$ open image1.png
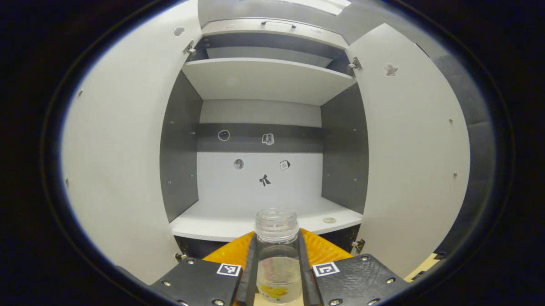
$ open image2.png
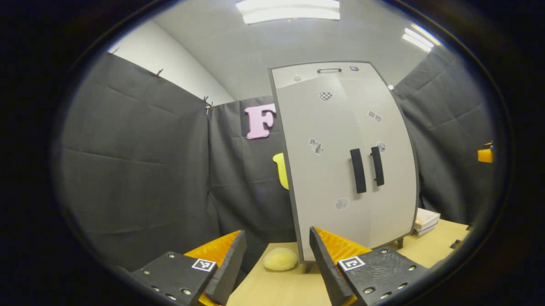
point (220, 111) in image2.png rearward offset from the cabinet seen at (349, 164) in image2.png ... 32 inches
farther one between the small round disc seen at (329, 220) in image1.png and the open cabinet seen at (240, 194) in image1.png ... the open cabinet
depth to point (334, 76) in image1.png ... 13 inches
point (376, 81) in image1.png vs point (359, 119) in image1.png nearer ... point (376, 81) in image1.png
